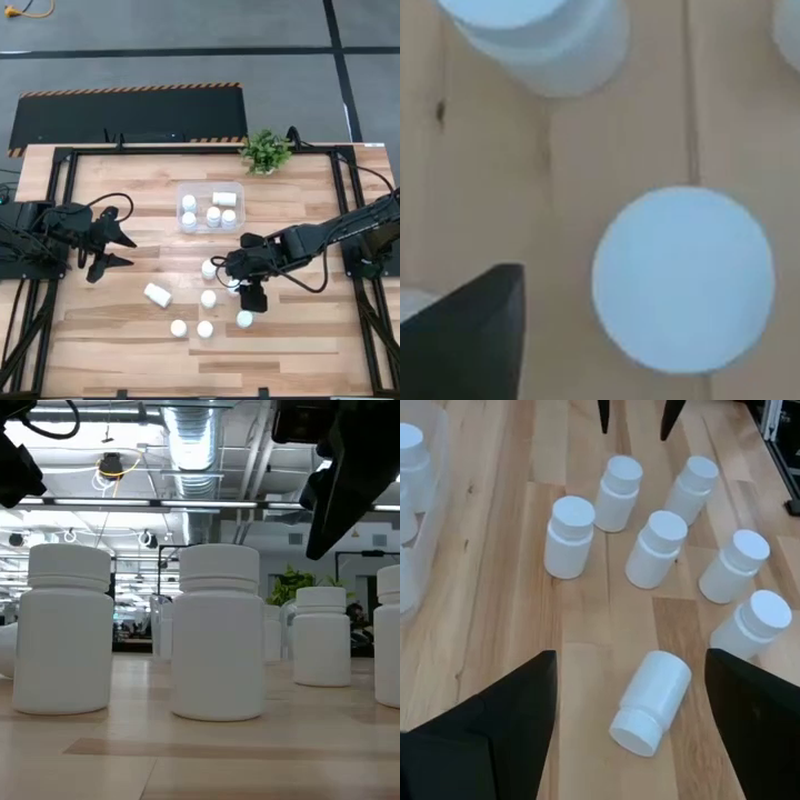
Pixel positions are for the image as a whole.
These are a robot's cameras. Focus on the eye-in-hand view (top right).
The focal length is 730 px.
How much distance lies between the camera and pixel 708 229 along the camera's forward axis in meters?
0.143

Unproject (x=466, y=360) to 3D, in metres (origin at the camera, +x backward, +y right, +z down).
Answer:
(-0.079, -0.014, 0.017)

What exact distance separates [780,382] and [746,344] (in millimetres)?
75

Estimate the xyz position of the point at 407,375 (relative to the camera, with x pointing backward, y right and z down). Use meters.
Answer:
(-0.070, -0.018, 0.016)

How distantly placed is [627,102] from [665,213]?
0.260 ft

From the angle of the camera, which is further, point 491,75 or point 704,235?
point 491,75

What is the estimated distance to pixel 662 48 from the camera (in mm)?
216

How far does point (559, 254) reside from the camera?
8.57 inches

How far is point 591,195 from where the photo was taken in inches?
8.55

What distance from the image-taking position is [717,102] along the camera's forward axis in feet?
0.701

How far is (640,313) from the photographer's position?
14.4 cm

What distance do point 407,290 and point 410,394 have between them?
6.25 inches

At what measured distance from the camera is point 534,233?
21.9cm

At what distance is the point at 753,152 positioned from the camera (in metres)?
0.212

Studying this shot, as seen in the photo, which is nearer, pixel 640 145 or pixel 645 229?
pixel 645 229

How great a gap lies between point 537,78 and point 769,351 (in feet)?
0.328

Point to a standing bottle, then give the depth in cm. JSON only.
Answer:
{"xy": [681, 279], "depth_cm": 14.3}

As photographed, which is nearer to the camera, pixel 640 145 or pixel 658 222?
pixel 658 222
